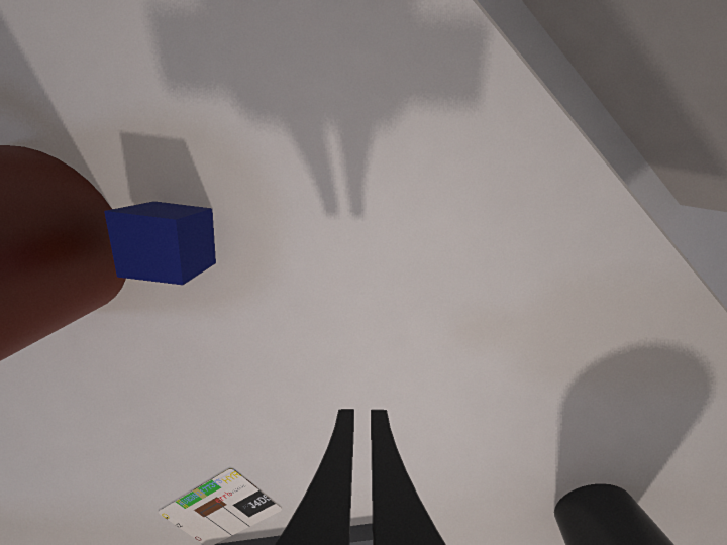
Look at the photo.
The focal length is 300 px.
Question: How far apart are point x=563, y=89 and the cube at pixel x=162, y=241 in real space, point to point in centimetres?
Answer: 85.5 centimetres

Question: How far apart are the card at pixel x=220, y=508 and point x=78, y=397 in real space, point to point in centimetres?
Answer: 12.9 centimetres

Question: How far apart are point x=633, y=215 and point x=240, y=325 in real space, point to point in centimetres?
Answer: 20.7 centimetres

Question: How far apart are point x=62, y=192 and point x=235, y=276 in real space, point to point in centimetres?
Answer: 7.9 centimetres

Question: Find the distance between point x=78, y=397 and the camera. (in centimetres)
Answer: 19.7 centimetres

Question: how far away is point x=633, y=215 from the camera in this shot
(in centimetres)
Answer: 14.1 centimetres

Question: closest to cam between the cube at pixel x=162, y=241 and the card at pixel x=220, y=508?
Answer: the cube

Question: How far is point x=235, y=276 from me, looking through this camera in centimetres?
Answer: 16.1 centimetres

